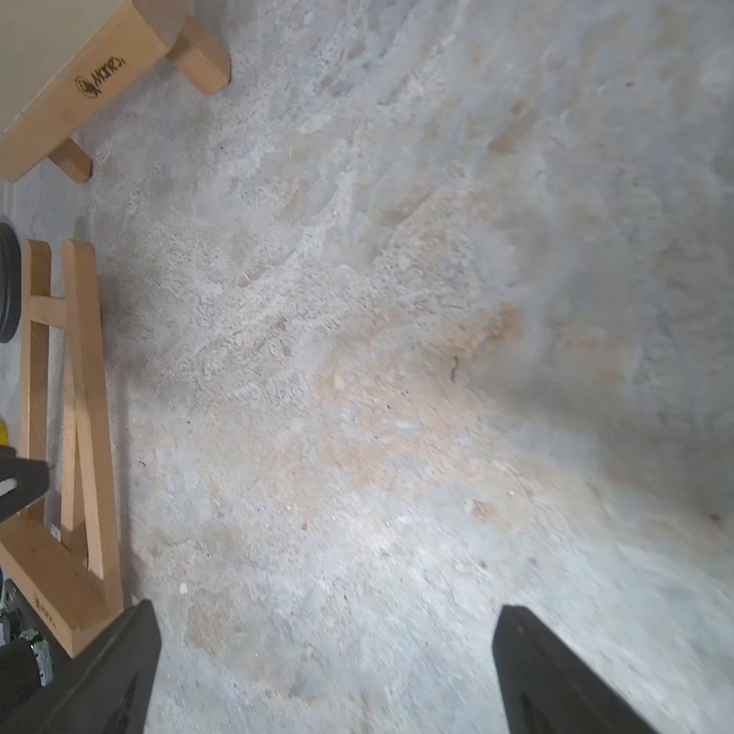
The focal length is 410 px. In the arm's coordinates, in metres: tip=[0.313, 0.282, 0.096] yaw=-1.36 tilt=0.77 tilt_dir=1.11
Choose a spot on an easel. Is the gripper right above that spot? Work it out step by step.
Easel: at (66, 574)
Spot straight below the gripper: (458, 520)
Offset right in the image ≈ -0.298 m
Offset up in the image ≈ -0.093 m
Image right, in the arm's axes = (cos(yaw), sin(yaw)) = (cos(-1.36), sin(-1.36)) = (0.209, -0.978)
Image up, in the arm's axes = (-sin(yaw), cos(yaw)) = (0.978, 0.209)
Move = offset right × image right + offset up × image up = -0.298 × (0.209, -0.978) + (-0.093) × (0.978, 0.209) = (-0.153, 0.272) m
Goal = tip + move = (0.313, 0.282) + (-0.153, 0.272) = (0.160, 0.554) m
Distance to move = √((-0.153)² + 0.272²) = 0.312 m
Lined up (within 0.02 m)? 0.312 ≥ 0.02, so no
